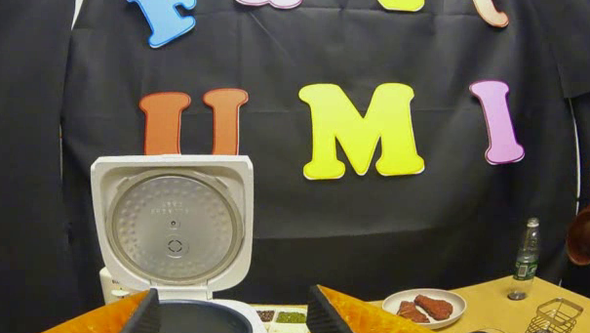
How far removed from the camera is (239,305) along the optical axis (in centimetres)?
44.0

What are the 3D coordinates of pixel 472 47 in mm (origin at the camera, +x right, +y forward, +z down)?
(655, 905, -462)

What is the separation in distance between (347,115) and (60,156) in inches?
35.97

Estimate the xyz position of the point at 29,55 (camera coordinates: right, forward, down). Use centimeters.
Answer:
(-77.6, 61.9, -38.4)

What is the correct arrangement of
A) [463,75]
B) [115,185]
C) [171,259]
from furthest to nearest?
1. [463,75]
2. [171,259]
3. [115,185]

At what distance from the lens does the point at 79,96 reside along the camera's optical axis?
0.802m

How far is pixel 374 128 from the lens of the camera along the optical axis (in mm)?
911

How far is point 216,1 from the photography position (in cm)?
89.3

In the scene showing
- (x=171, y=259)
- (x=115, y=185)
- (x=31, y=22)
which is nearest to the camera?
(x=115, y=185)

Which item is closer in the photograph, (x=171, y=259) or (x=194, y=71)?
(x=171, y=259)

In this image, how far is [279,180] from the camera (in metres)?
0.881

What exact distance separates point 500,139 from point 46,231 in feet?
4.792

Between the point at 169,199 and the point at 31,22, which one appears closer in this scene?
the point at 169,199

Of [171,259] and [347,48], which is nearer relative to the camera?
[171,259]

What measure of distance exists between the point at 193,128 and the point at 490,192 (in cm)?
96.8

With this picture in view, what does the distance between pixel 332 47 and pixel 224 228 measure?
0.745m

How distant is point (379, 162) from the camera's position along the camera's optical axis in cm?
89.9

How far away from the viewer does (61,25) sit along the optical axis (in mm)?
724

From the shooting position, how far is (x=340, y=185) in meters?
0.891

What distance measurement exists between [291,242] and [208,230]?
1.475 feet

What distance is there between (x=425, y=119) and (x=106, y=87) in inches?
40.27

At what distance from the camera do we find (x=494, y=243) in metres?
0.872

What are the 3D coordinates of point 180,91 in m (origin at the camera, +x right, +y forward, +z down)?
(-0.345, 0.881, -0.264)
